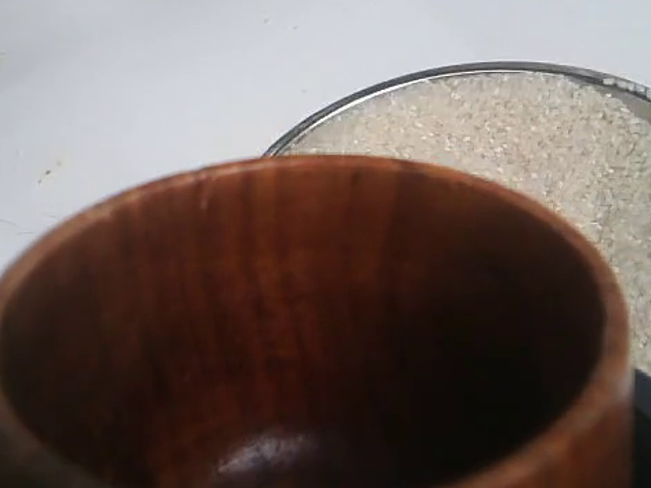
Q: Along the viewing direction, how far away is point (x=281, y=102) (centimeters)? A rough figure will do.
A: About 44 centimeters.
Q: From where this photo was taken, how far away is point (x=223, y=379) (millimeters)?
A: About 121 millimeters.
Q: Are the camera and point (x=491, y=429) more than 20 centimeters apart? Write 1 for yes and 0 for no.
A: 0
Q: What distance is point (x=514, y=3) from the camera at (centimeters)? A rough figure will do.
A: About 45 centimeters.
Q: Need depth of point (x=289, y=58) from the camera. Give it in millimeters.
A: About 474 millimeters.
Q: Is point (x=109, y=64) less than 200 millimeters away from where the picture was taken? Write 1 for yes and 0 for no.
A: 0
